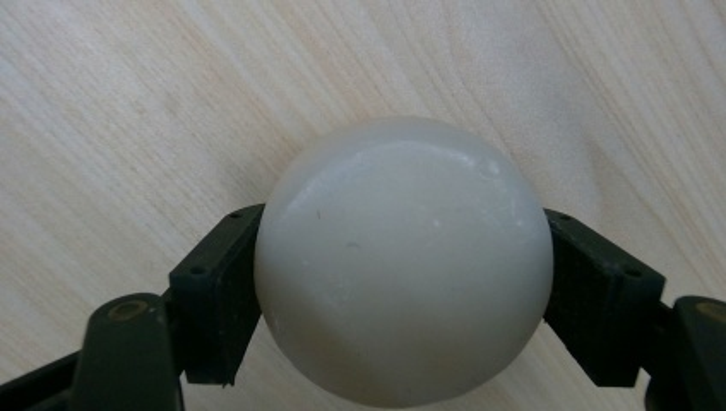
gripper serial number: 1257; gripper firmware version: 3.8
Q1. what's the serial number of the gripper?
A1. it's 1257

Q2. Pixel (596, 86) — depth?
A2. 0.110 metres

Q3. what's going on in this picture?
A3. a black two-fingered gripper is holding a smooth, round, whitish object above a light wood-grain surface.

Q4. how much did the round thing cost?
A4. can't tell from the photo

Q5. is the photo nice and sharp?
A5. not really, it's a bit soft and grainy with fairly dim lighting.

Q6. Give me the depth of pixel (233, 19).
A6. 0.101 metres

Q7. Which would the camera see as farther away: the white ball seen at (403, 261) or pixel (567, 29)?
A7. pixel (567, 29)

